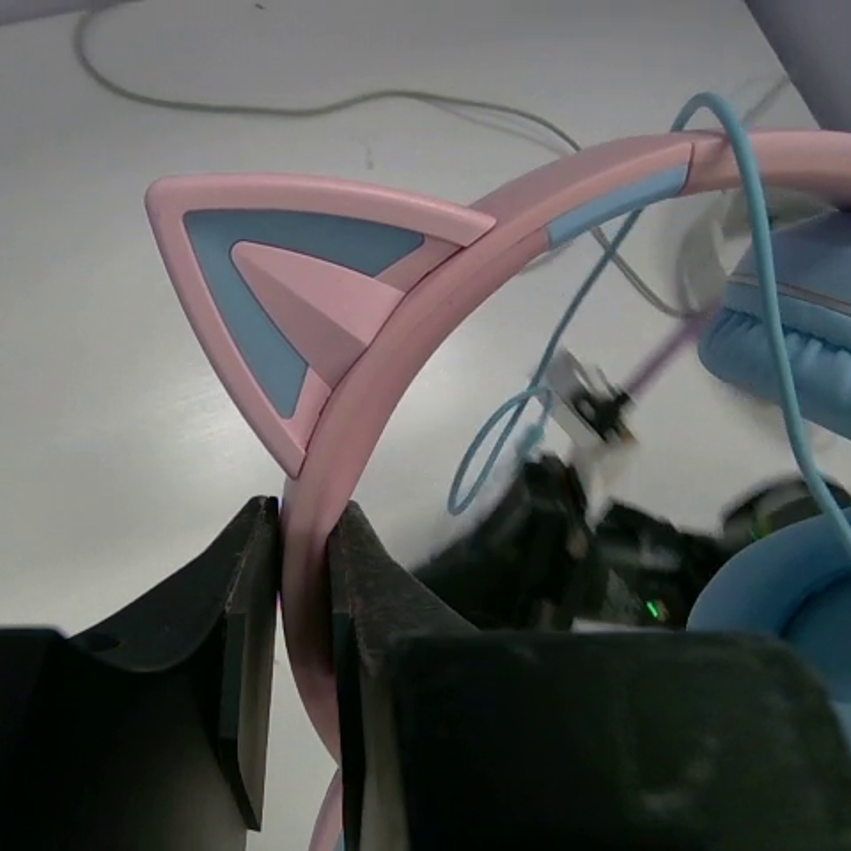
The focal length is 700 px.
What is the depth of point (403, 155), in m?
0.56
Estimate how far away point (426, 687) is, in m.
0.03
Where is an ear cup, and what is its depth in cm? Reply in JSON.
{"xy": [793, 585], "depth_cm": 17.2}
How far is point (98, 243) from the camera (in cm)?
49.0
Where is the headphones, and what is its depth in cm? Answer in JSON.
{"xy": [320, 288], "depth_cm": 10.7}
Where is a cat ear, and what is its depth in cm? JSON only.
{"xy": [293, 266], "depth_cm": 10.6}
